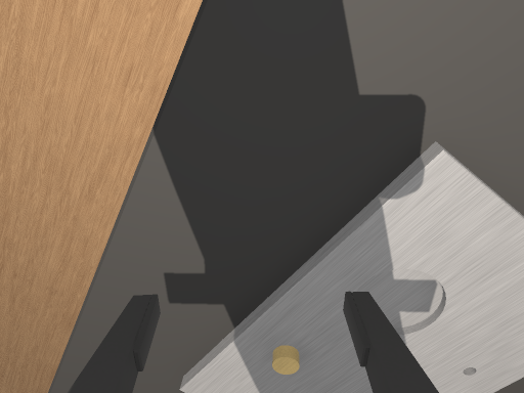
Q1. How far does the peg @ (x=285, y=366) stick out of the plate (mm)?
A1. around 8 mm

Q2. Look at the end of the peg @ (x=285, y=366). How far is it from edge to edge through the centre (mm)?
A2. around 15 mm

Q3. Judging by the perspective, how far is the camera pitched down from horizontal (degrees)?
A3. around 60°

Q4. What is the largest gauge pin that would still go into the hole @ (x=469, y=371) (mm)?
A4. around 7 mm

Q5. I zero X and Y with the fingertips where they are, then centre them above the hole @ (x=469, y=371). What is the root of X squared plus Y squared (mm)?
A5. around 155 mm

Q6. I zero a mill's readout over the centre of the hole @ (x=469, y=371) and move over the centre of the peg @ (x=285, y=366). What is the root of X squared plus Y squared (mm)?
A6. around 102 mm

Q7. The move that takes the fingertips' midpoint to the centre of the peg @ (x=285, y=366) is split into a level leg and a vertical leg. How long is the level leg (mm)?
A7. around 101 mm

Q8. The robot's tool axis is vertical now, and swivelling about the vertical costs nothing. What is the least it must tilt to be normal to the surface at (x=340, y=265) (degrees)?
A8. around 0°

